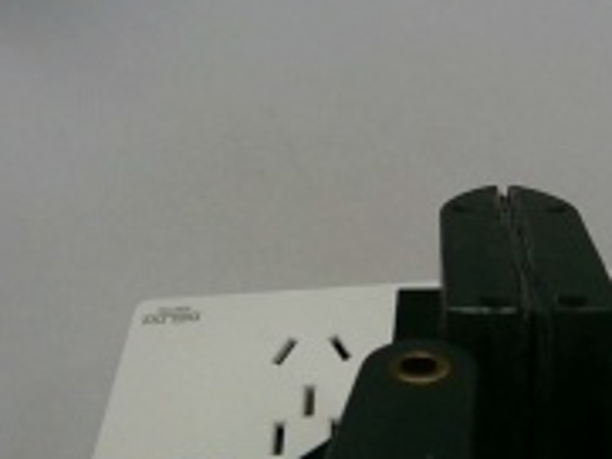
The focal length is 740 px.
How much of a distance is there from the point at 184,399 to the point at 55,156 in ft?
0.484

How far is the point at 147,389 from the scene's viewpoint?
187mm

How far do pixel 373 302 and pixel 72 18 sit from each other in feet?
0.817

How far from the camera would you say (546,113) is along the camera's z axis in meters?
0.269

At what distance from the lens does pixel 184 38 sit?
1.125ft

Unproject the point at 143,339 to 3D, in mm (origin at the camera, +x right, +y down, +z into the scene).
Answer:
(-40, 28, 198)

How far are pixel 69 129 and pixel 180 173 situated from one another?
5.8 centimetres

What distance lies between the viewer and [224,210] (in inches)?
10.29

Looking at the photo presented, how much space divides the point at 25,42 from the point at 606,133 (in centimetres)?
26.3

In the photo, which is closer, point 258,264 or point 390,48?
point 258,264

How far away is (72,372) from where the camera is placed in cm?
22.6

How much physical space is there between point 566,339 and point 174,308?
0.465ft

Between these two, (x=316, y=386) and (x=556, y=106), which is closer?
(x=316, y=386)

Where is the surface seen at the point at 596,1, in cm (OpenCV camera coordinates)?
(13.3, -10.5, 31.6)

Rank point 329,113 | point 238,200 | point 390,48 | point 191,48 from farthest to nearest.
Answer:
point 191,48 → point 390,48 → point 329,113 → point 238,200

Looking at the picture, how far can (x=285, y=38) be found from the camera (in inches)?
13.05

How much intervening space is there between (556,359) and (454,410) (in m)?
0.016

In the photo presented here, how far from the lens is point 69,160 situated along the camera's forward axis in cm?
29.3

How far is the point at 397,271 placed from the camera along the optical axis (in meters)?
0.229

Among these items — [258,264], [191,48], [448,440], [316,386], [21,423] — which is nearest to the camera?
[448,440]

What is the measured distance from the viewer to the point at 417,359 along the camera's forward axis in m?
0.073

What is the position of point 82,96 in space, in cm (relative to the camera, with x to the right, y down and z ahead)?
(-9.0, -5.5, 32.2)
